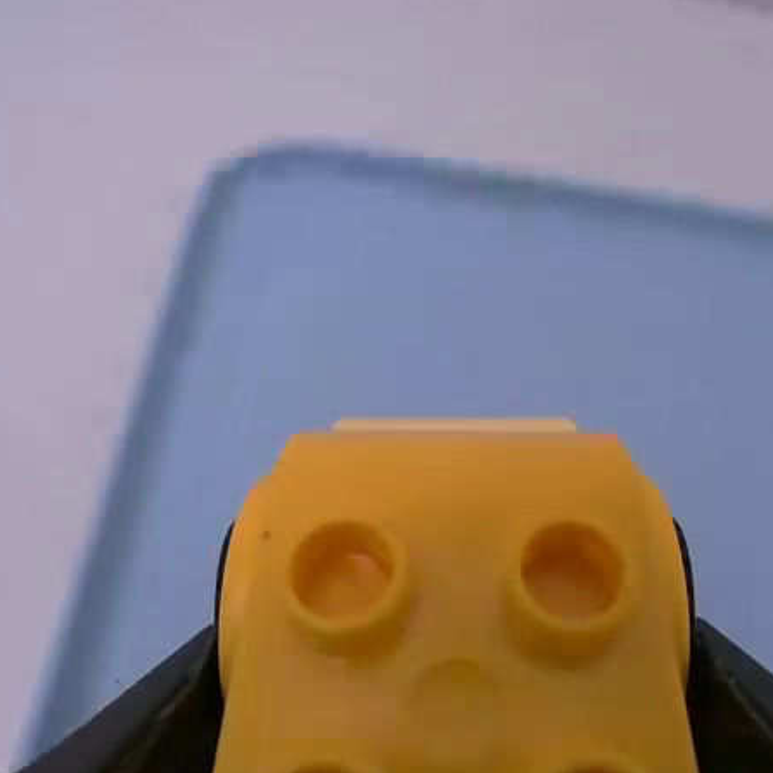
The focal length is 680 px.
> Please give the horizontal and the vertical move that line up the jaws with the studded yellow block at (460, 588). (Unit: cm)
0.0 cm to the right, then 2.5 cm up.
